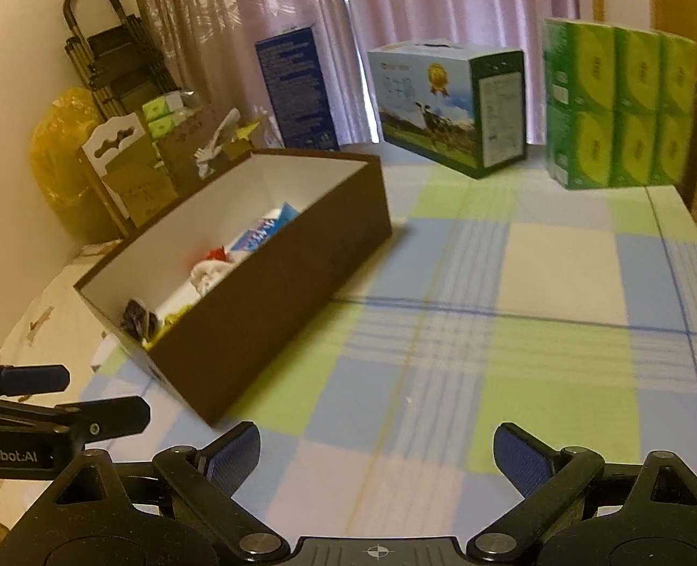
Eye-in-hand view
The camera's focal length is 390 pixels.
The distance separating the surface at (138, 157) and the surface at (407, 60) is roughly 1194 mm.
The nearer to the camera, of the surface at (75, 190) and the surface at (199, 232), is the surface at (199, 232).
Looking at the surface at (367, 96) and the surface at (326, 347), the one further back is the surface at (367, 96).
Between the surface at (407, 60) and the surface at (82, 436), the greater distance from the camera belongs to the surface at (407, 60).
